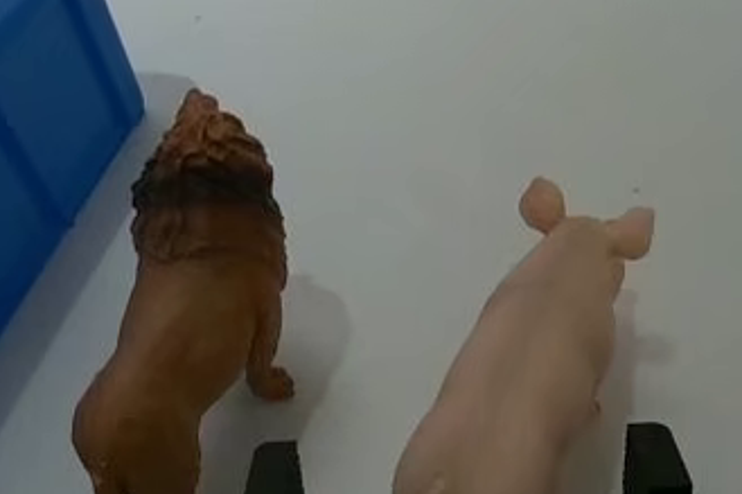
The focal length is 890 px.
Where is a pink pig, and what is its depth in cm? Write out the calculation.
Position in the image: (522, 382)
Edge pixels: (445, 381), (588, 427)
Span in the image = √((588 − 445)² + (427 − 381)²) = 150 px
True span ≈ 3.0 cm
Depth = focal length × true span ÷ span in the image = 890 × 3.0 ÷ 150 = 17.8 cm
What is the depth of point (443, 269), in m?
0.250
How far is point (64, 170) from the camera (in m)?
0.266
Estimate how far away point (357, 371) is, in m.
0.230
